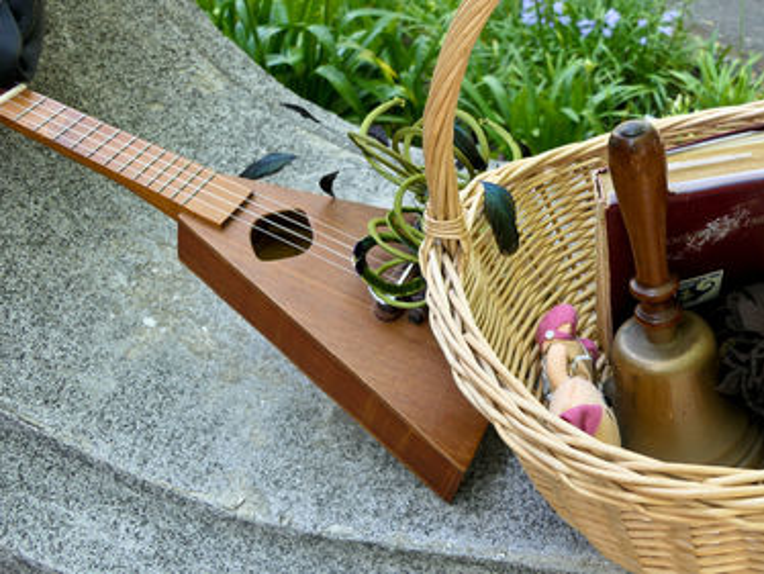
[INFO] the wooden bell handle at (644, 219) distance from the brass handbell at (666, 333) (centimetres): 10.6
[INFO] the red book range from camera (centimetres): 91.9
[INFO] the wooden bell handle at (644, 219) depth estimate (centimetres): 81.7
